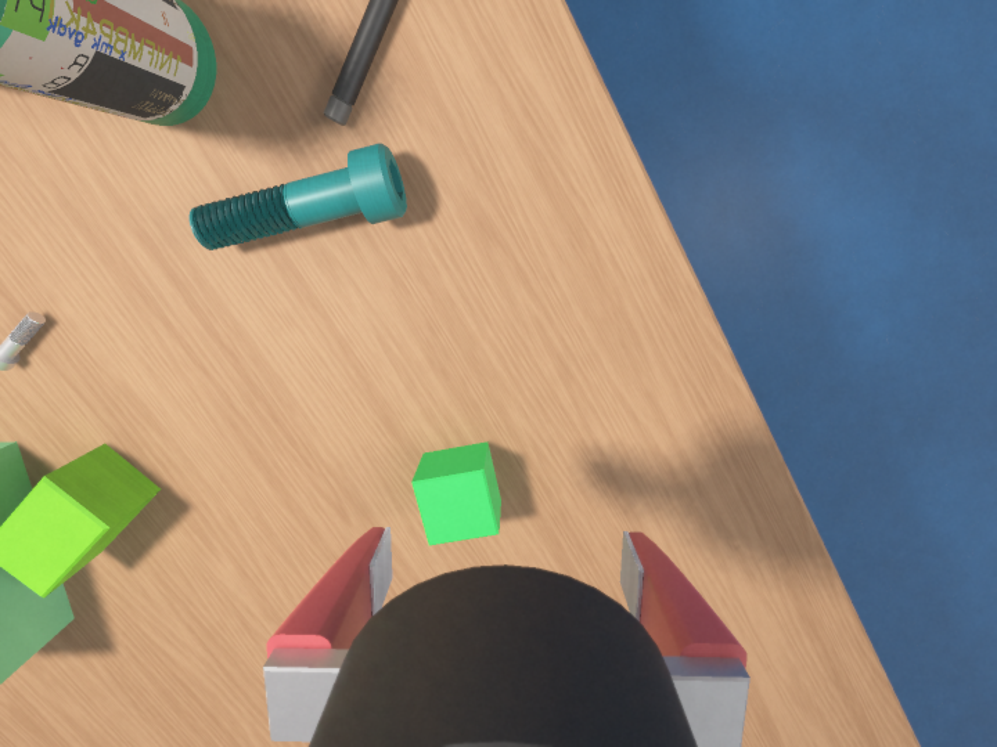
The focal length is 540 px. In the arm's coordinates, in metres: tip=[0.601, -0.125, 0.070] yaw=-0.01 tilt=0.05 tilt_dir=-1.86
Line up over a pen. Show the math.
Pen: at (359, 60)
Where the gripper would land: (511, 408)
Gap right in the image ≈ -0.066 m
Gap up in the image ≈ 0.155 m
Image right, in the arm's axes = (cos(yaw), sin(yaw)) = (cos(-0.01), sin(-0.01)) = (1.000, -0.010)
Image up, in the arm's axes = (-sin(yaw), cos(yaw)) = (0.010, 1.000)
Move = gap right × image right + gap up × image up = -0.066 × (1.000, -0.010) + 0.155 × (0.010, 1.000) = (-0.064, 0.156) m
Target = tip + move = (0.601, -0.125) + (-0.064, 0.156) = (0.537, 0.031) m
Length of the move = √((-0.064)² + 0.156²) = 0.169 m
Lined up to begin with (within 0.02 m)? 0.169 ≥ 0.02, so no
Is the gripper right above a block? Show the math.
Block: at (457, 494)
Where the gripper would land: (511, 408)
Gap right in the image ≈ -0.025 m
Gap up in the image ≈ -0.031 m
Image right, in the arm's axes = (cos(yaw), sin(yaw)) = (cos(-0.01), sin(-0.01)) = (1.000, -0.010)
Image up, in the arm's axes = (-sin(yaw), cos(yaw)) = (0.010, 1.000)
Move = gap right × image right + gap up × image up = -0.025 × (1.000, -0.010) + (-0.031) × (0.010, 1.000) = (-0.025, -0.031) m
Target = tip + move = (0.601, -0.125) + (-0.025, -0.031) = (0.576, -0.156) m
Length of the move = √((-0.025)² + (-0.031)²) = 0.040 m
Lined up (within 0.02 m)? 0.040 ≥ 0.02, so no
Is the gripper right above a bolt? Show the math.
Bolt: at (306, 201)
Where the gripper would land: (511, 408)
Gap right in the image ≈ -0.087 m
Gap up in the image ≈ 0.098 m
Image right, in the arm's axes = (cos(yaw), sin(yaw)) = (cos(-0.01), sin(-0.01)) = (1.000, -0.010)
Image up, in the arm's axes = (-sin(yaw), cos(yaw)) = (0.010, 1.000)
Move = gap right × image right + gap up × image up = -0.087 × (1.000, -0.010) + 0.098 × (0.010, 1.000) = (-0.086, 0.099) m
Target = tip + move = (0.601, -0.125) + (-0.086, 0.099) = (0.515, -0.026) m
Length of the move = √((-0.086)² + 0.099²) = 0.131 m
Lined up (within 0.02 m)? 0.131 ≥ 0.02, so no
